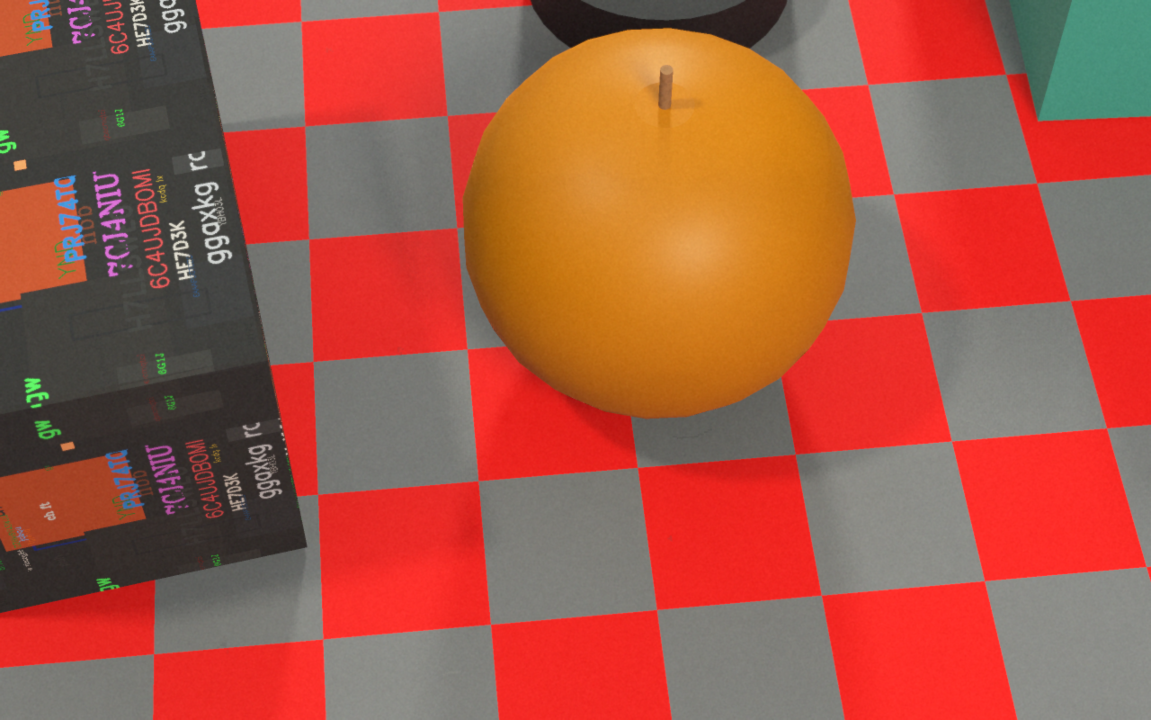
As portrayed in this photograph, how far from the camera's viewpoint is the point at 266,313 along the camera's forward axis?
0.475 meters

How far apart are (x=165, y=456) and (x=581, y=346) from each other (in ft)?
0.274

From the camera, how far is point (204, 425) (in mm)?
395

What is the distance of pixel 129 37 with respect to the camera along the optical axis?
0.426 m

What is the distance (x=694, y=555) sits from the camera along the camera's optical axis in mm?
441

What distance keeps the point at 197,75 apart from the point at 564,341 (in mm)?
91

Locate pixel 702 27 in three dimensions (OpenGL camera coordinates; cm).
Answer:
(3.1, 8.0, -50.5)

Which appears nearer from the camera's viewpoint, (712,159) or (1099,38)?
(712,159)

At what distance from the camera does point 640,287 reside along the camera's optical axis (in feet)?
1.326

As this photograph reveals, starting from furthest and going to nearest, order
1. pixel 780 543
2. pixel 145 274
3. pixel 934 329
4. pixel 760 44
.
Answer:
pixel 760 44 → pixel 934 329 → pixel 780 543 → pixel 145 274

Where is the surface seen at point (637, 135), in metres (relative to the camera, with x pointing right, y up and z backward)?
(0.012, 0.044, -0.407)

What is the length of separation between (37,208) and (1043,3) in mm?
242

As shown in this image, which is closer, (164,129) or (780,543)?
(164,129)

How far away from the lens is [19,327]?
386 millimetres

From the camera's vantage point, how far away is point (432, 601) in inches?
17.11

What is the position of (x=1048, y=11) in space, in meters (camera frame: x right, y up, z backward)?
(0.112, 0.082, -0.494)

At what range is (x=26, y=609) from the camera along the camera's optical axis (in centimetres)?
43.3

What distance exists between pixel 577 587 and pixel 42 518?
0.359 feet

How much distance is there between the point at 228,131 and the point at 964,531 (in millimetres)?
200

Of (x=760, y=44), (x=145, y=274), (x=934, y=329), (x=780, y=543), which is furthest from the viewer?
(x=760, y=44)

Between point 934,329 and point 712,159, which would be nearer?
point 712,159

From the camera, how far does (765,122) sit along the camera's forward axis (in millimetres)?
413

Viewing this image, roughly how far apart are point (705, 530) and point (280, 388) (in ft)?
0.328
